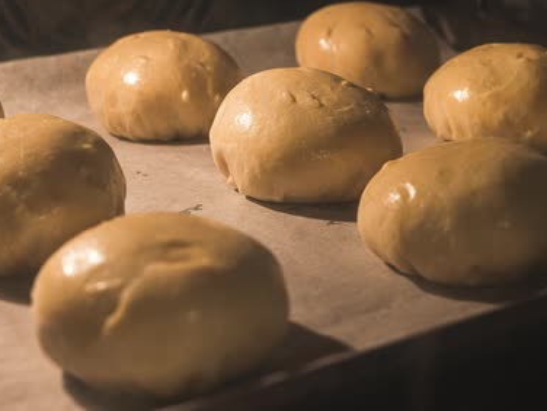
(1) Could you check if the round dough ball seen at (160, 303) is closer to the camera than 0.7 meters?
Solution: Yes
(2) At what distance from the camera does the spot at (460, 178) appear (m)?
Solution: 0.615
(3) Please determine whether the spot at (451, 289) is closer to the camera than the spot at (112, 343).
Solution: No
